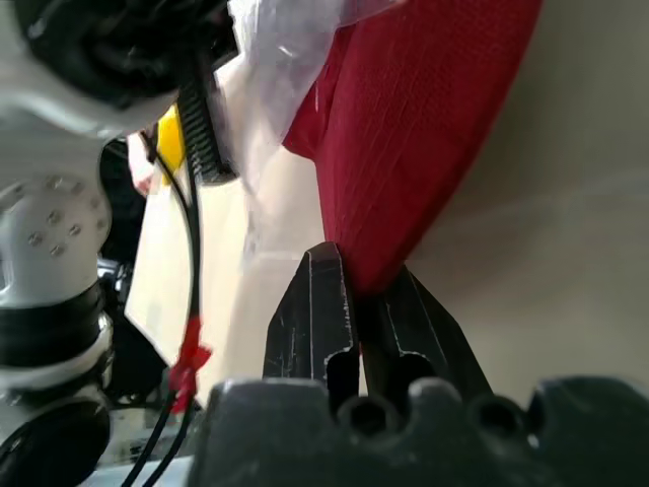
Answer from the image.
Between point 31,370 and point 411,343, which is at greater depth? Point 31,370, I'd say.
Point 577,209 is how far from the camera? Close to 10.7 cm.
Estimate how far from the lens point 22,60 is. That's 11.5 cm.
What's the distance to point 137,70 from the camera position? That's 12.2 cm.
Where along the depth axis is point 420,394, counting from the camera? Its depth is about 5.9 cm.
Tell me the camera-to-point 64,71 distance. Looks like 11.5 cm.
